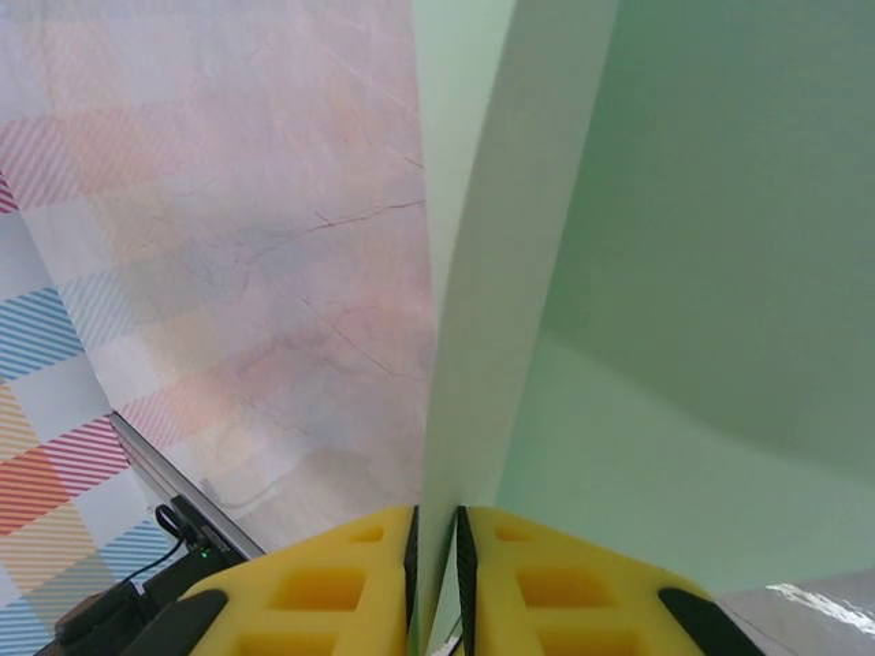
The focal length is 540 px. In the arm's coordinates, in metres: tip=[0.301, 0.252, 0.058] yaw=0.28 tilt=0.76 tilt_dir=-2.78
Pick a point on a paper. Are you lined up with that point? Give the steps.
Paper: pixel (684, 274)
Spot straight below the gripper: (578, 408)
Offset right in the image ≈ 0.016 m
Offset up in the image ≈ 0.038 m
Image right, in the arm's axes = (cos(yaw), sin(yaw)) = (cos(0.28), sin(0.28)) = (0.961, 0.276)
Image up, in the arm's axes = (-sin(yaw), cos(yaw)) = (-0.276, 0.961)
Move = offset right × image right + offset up × image up = 0.016 × (0.961, 0.276) + 0.038 × (-0.276, 0.961) = (0.005, 0.041) m
Goal = tip + move = (0.301, 0.252) + (0.005, 0.041) = (0.306, 0.293) m
Length of the move = √(0.005² + 0.041²) = 0.041 m
Lined up (within 0.02 m)? 0.041 ≥ 0.02, so no
